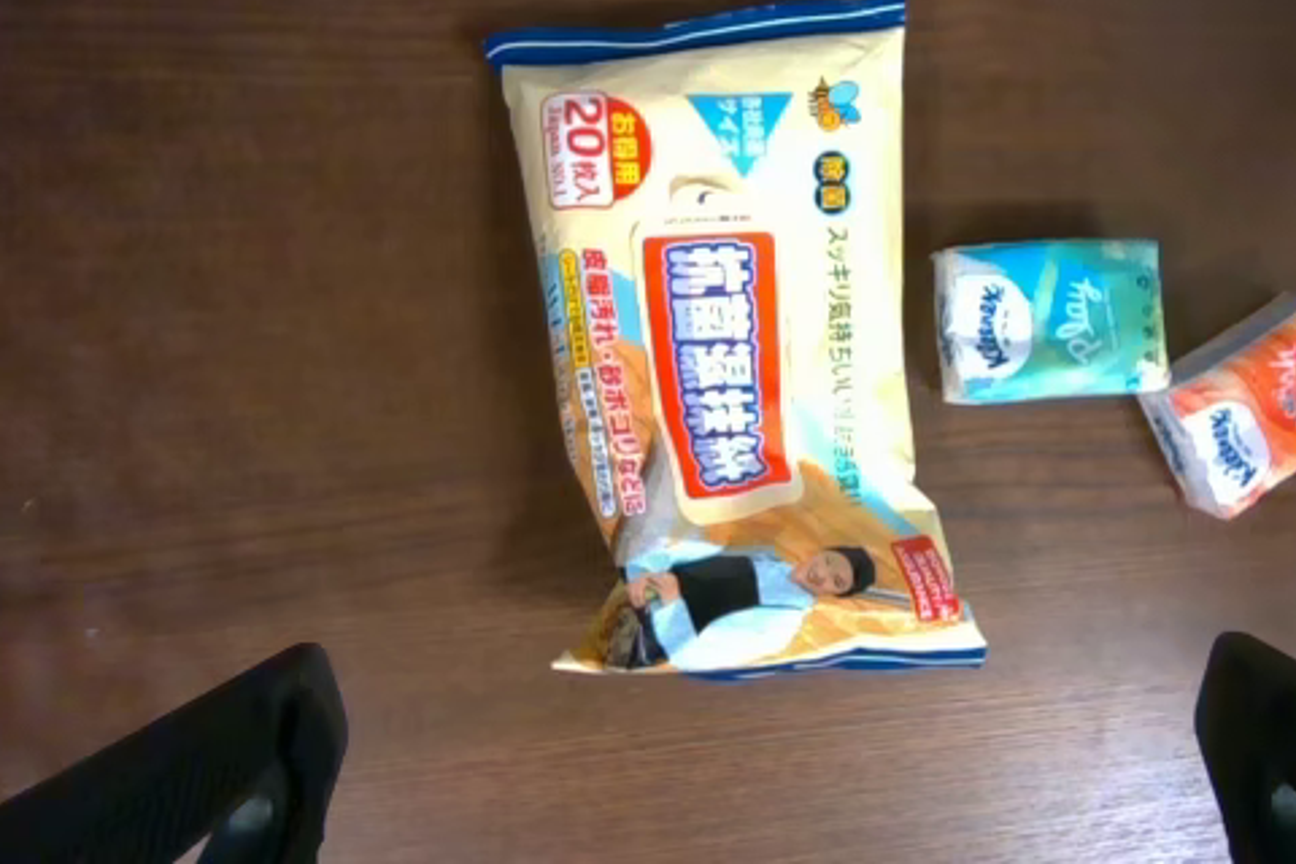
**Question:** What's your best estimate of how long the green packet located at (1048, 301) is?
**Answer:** 7.8 centimeters

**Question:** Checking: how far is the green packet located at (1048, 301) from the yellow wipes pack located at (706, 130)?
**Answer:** 12.7 centimeters

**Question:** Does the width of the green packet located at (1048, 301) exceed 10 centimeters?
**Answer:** no

